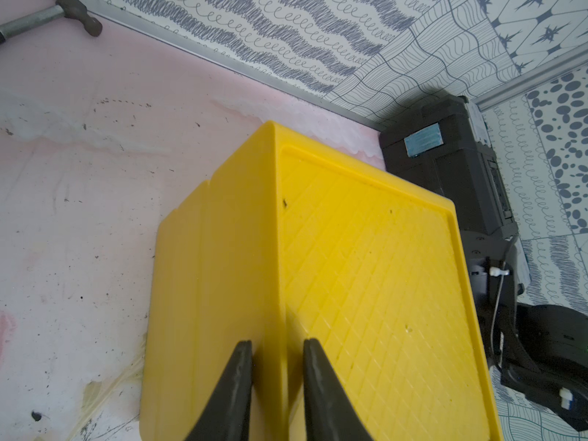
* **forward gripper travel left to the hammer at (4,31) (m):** 0.22
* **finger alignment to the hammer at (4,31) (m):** left: 0.26, up: 0.13
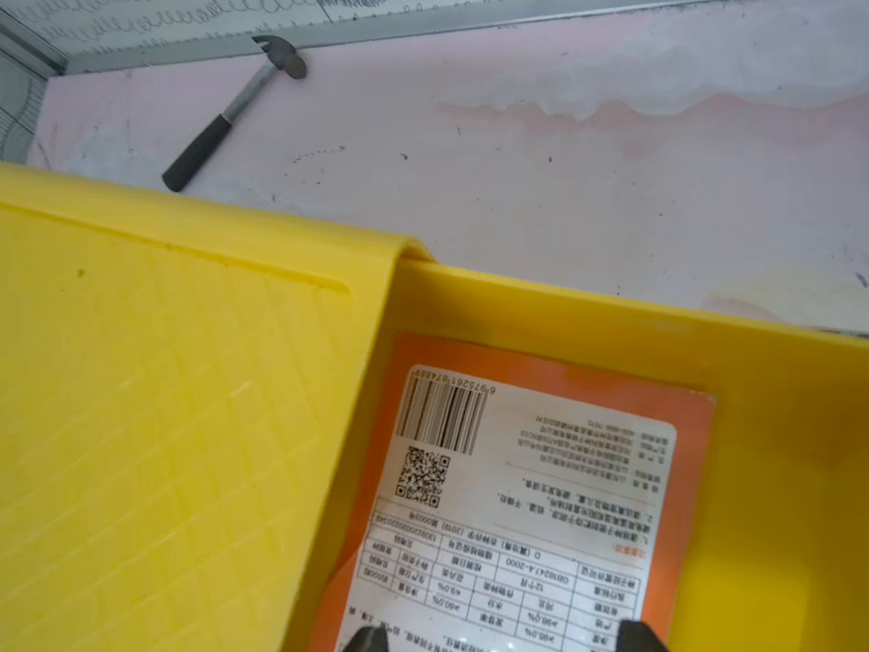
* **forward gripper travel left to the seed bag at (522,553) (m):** 0.04
